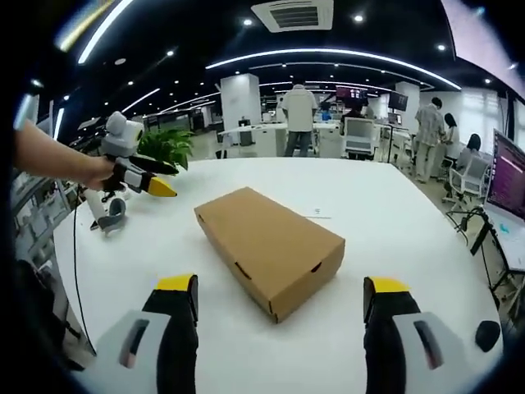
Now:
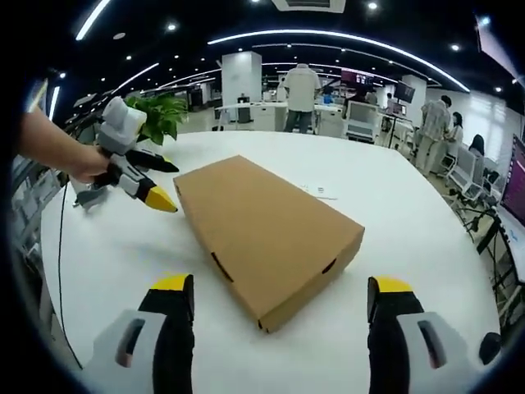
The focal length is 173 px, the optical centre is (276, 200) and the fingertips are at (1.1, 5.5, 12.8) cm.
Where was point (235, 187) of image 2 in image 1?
[245, 215]
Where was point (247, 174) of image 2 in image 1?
[253, 203]
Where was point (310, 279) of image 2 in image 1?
[304, 274]
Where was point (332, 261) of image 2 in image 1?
[318, 264]
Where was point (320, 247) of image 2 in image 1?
[309, 255]
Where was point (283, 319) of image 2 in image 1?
[290, 309]
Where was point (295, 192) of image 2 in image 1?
[289, 214]
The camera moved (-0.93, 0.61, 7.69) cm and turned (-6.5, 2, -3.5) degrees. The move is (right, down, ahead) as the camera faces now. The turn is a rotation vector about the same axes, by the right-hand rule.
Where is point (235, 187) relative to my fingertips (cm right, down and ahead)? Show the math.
In image 1: (245, 215)
Lens distortion: small
With the camera's turn undone = (245, 215) rotated by (6.5, -2, 3.5) degrees = (239, 193)
Shift in y = 193 - 187 = 6 px, too small to triangulate
Depth ≈ 25.4 cm
Right of the camera ≈ -6.2 cm
Down from the camera ≈ -1.9 cm
From the fingertips = (right, down, depth) - fingertips = (-6.2, -1.9, 25.4) - (1.1, 5.5, 12.8) = (-7.3, -7.4, 12.6) cm
Would closing now pinch that exact spot? no
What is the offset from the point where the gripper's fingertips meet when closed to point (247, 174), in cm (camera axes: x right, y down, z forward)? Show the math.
In image 1: (253, 203)
Lens distortion: small
With the camera's turn undone = (253, 203) rotated by (6.5, -2, 3.5) degrees = (247, 182)
Shift in y = 182 - 174 = 8 px, too small to triangulate
Depth ≈ 28.9 cm
Right of the camera = (x - centre x) * depth / focal length = (247 - 276) * 28.9 / 173 = -4.8 cm
Down from the camera = (y - centre y) * depth / focal length = (174 - 200) * 28.9 / 173 = -4.3 cm
From the fingertips = (right, down, depth) - fingertips = (-4.8, -4.3, 28.9) - (1.1, 5.5, 12.8) = (-5.9, -9.8, 16.1) cm
Would closing now pinch that exact spot? no
